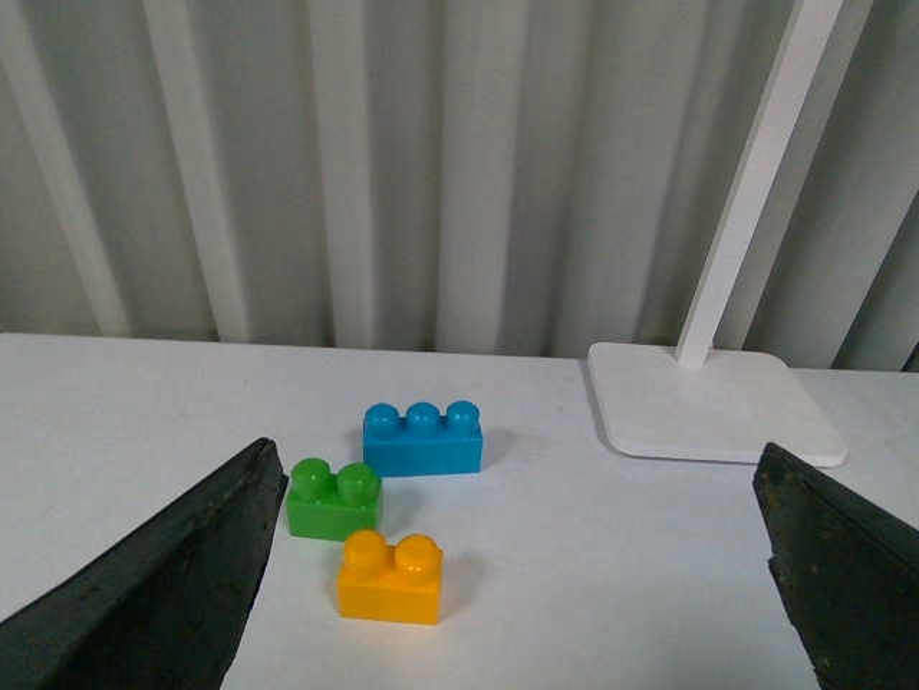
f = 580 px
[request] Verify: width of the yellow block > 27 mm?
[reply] yep
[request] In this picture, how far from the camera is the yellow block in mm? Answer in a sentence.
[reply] It's 349 mm away.
